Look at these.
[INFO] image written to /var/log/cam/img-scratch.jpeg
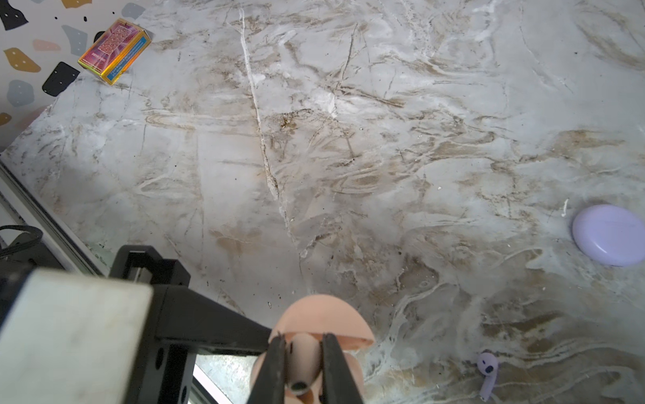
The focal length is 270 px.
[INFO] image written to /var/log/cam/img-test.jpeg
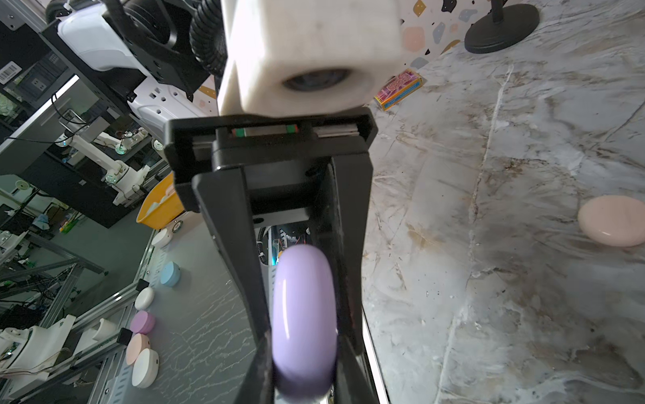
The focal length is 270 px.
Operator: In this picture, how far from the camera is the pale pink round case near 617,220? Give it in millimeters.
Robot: 269 mm.
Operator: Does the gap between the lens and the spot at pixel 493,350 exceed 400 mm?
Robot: No.
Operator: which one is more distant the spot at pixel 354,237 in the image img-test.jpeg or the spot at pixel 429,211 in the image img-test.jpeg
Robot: The spot at pixel 429,211 in the image img-test.jpeg.
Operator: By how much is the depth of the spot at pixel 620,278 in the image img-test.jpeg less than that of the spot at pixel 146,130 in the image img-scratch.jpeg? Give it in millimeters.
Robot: 77 mm.
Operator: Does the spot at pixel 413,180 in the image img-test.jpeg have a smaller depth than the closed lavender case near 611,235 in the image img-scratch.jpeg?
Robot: No.
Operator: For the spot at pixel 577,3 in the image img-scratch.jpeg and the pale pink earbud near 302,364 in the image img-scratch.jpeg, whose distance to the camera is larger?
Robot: The spot at pixel 577,3 in the image img-scratch.jpeg.
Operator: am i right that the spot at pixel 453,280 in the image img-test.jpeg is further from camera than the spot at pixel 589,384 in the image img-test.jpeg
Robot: Yes.
